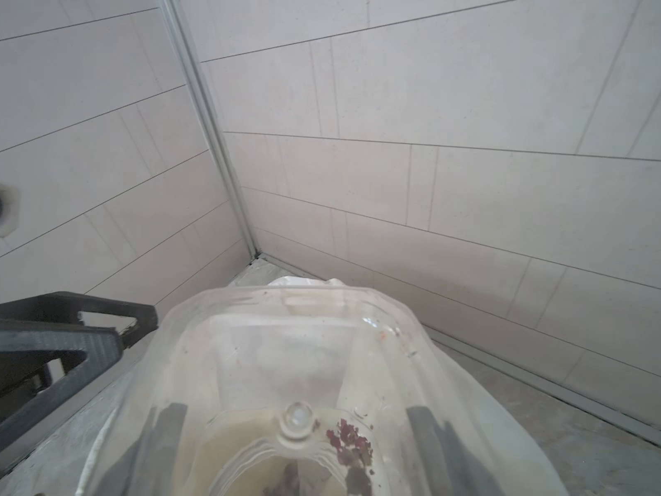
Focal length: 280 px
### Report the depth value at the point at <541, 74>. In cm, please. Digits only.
30.7

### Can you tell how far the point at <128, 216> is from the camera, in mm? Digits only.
540

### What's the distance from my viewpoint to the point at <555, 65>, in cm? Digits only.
30.0

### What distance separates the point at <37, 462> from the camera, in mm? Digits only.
439

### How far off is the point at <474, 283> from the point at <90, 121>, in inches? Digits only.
28.1

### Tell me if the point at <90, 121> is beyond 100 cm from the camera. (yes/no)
no

